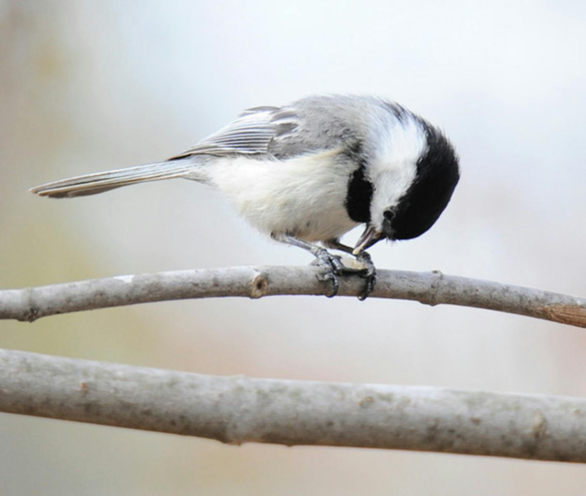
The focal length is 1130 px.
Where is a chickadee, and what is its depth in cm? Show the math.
Position in the image: (315, 174)
Edges: (33, 188), (458, 177)
Size in pixels = √((458 - 33)² + (188 - 177)²) = 425 px
Actual size ≈ 11.8 cm
Distance from the camera = focal length · actual size / size in pixels = 1130 · 11.8 / 425 = 31.4 cm
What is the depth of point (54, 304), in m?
0.23
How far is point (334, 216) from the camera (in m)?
0.31
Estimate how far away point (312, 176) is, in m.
0.31
